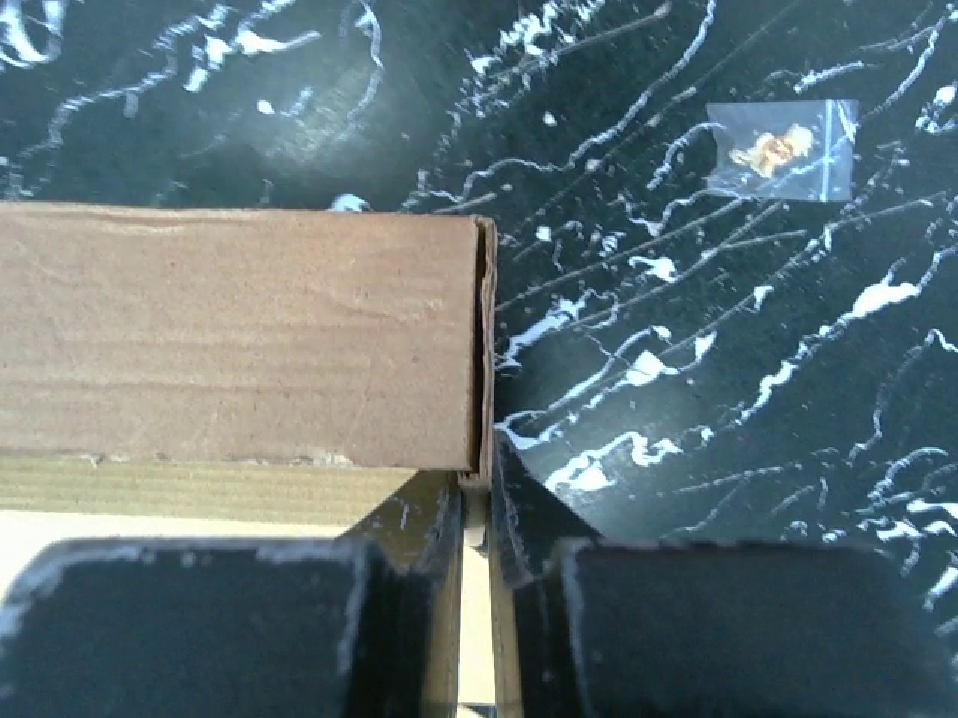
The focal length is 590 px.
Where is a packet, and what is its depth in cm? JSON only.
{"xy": [786, 150], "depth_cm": 24.9}
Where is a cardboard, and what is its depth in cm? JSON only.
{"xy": [207, 362], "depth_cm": 10.0}
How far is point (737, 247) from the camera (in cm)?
26.2
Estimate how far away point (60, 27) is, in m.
0.257
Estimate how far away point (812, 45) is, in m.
0.238
